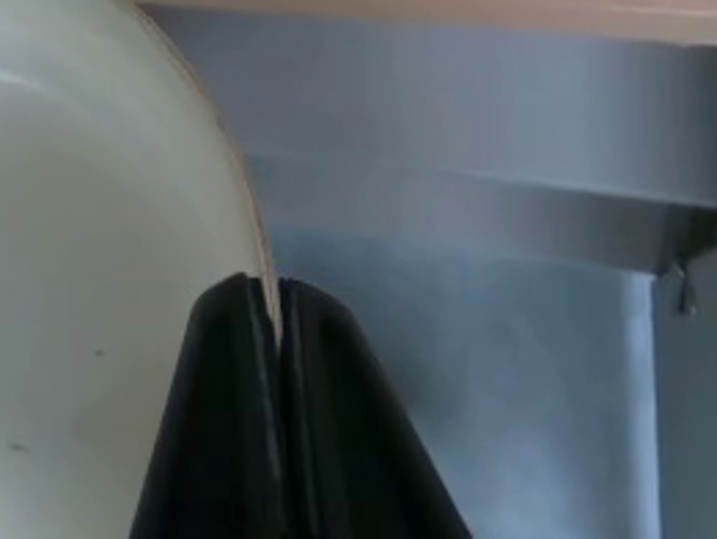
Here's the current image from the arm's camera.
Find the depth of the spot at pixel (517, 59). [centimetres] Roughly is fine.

The spot at pixel (517, 59) sits about 59 centimetres away.

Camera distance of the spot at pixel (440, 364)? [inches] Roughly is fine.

That's 39 inches.

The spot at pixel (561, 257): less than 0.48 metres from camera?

no

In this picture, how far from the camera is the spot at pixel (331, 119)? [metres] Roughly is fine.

Approximately 0.60 metres.

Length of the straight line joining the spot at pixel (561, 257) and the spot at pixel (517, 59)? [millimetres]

approx 303 millimetres

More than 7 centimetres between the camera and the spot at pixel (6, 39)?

yes

